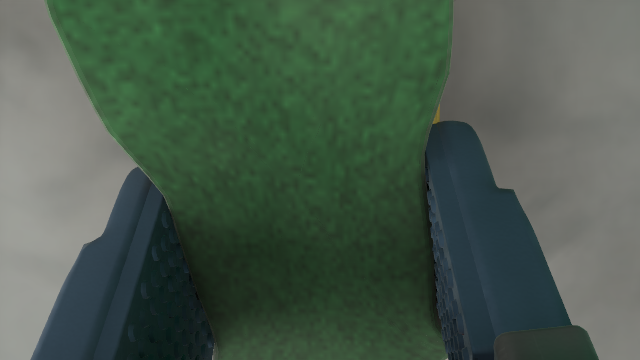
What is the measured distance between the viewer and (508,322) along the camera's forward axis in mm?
78

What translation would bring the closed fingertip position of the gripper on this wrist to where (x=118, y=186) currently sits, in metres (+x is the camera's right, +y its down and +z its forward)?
(-0.049, -0.005, 0.021)

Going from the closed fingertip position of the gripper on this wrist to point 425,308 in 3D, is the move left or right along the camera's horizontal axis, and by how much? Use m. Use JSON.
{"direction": "right", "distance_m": 0.023}

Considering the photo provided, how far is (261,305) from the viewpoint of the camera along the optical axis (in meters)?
0.124

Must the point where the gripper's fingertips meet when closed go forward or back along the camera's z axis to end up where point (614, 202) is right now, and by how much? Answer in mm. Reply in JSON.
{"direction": "forward", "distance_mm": 20}

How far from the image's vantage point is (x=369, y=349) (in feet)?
0.427

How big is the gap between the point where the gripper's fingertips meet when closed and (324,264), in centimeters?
1.6

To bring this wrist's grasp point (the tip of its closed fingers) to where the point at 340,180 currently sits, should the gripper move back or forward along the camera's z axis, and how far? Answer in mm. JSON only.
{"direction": "back", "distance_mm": 22}

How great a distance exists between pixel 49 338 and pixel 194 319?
0.109 ft

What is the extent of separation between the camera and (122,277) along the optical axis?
0.320 feet

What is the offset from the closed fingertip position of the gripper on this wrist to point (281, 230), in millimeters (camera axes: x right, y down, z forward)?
(-5, 3, -16)

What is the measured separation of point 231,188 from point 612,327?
124mm

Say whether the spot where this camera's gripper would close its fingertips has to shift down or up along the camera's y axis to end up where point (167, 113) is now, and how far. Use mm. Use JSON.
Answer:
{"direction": "up", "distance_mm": 18}

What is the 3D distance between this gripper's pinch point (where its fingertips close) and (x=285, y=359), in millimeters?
33

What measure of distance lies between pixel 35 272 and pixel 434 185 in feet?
0.395

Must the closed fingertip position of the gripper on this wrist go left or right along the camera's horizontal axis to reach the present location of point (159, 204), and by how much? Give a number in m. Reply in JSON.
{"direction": "left", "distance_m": 0.028}

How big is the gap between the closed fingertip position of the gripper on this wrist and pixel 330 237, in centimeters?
1.7

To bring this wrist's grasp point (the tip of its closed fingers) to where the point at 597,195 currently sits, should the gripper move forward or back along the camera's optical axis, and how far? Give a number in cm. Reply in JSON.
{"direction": "forward", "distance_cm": 1.9}

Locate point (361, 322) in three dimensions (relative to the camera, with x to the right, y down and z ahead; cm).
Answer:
(0.9, 3.0, 12.6)

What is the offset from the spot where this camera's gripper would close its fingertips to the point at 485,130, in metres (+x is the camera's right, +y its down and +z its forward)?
(0.041, -0.018, 0.011)
